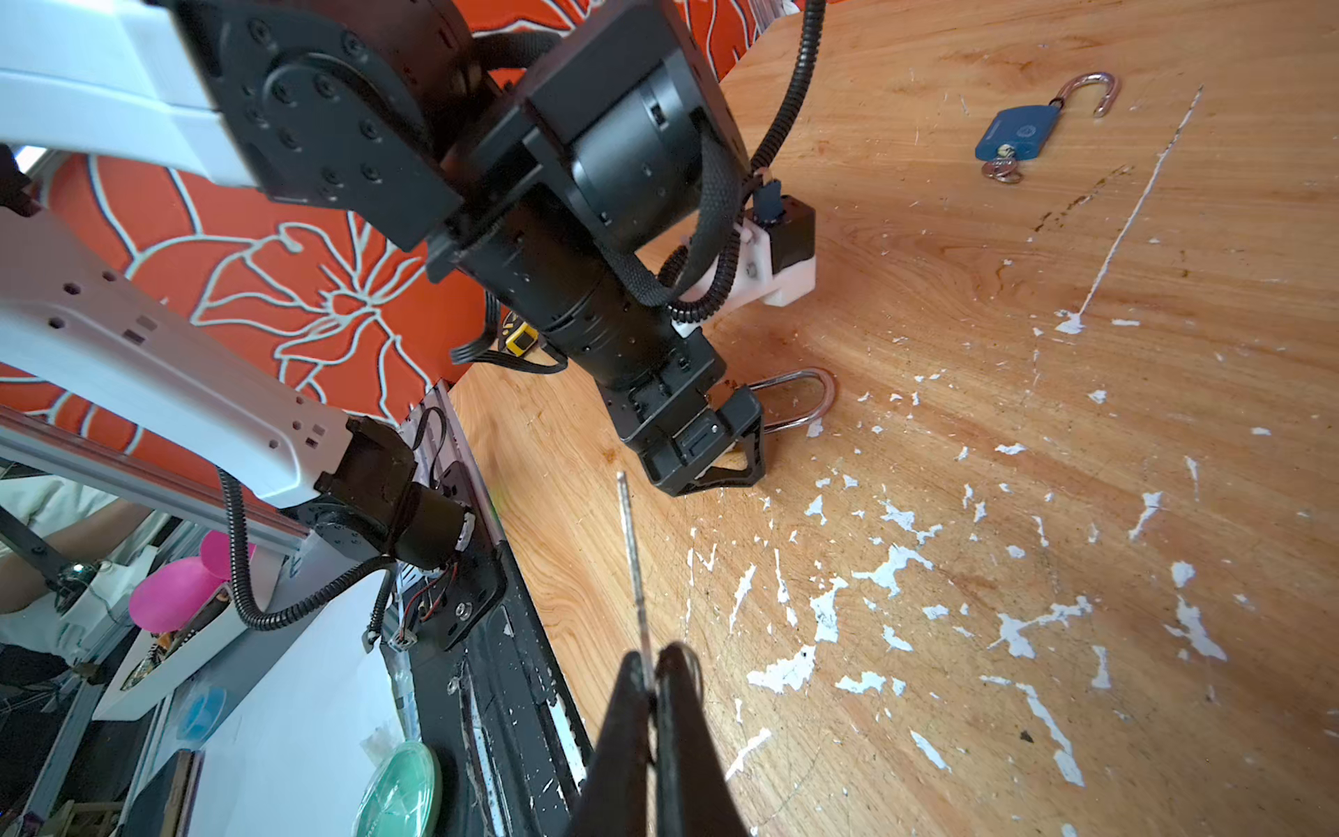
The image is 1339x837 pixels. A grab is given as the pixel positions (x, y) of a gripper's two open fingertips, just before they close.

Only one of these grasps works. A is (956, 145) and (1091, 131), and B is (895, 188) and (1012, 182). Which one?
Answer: A

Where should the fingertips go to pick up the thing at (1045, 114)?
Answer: [[974, 141], [1069, 136]]

